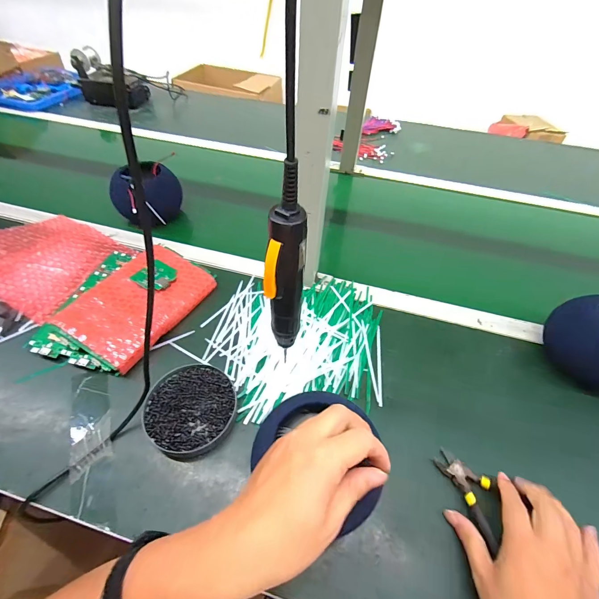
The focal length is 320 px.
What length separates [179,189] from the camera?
2.261 feet

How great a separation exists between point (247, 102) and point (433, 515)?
1.566 m

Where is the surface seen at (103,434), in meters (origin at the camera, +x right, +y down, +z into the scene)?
(-0.247, 0.171, 0.404)

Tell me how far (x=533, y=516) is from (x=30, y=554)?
74.1 cm

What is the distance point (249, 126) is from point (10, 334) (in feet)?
4.304

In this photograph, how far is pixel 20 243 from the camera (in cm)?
56.7

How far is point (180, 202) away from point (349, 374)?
52.4cm

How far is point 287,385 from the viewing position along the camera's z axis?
435mm

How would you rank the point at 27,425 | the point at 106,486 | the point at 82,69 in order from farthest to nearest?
1. the point at 82,69
2. the point at 27,425
3. the point at 106,486

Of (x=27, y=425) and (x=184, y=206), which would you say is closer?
(x=27, y=425)

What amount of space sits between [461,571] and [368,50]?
0.860m

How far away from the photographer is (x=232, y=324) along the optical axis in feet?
1.675

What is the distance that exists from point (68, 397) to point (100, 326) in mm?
99

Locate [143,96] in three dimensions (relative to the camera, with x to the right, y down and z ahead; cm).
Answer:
(-53.0, -69.1, 108.8)

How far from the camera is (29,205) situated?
3.370 feet

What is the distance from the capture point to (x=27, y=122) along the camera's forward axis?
96.7 centimetres

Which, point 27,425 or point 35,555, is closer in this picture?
point 27,425

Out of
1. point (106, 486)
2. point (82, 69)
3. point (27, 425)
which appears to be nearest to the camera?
point (106, 486)

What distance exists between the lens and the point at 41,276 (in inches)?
21.36

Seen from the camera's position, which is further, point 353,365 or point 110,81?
point 110,81

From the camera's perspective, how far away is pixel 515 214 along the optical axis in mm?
935

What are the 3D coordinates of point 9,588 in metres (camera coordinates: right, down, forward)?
(-0.456, 0.455, 0.503)

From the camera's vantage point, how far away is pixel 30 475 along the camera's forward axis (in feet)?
1.212
